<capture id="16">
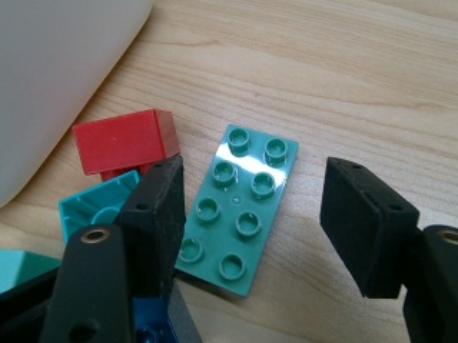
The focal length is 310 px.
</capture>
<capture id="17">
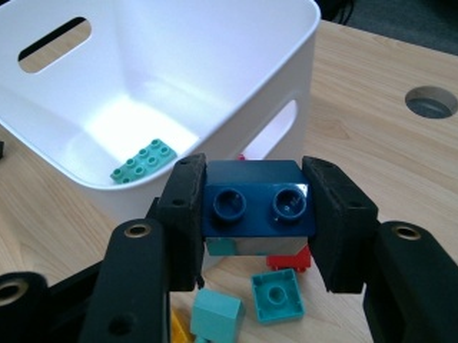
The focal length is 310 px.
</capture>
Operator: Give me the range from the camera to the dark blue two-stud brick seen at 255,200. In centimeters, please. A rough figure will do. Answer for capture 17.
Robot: 9 centimeters.
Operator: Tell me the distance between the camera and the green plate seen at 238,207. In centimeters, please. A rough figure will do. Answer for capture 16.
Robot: 12 centimeters.
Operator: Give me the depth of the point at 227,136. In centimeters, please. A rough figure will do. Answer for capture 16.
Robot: 13 centimeters.
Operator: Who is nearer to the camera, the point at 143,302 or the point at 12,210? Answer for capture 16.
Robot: The point at 143,302.
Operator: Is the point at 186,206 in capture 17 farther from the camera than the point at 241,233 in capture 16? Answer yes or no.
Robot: No.
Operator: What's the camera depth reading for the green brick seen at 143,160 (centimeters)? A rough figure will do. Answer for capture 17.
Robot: 32 centimeters.
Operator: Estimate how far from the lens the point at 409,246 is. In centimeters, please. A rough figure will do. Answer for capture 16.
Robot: 7 centimeters.
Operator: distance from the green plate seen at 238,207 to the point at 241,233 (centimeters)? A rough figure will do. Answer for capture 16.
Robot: 1 centimeter.
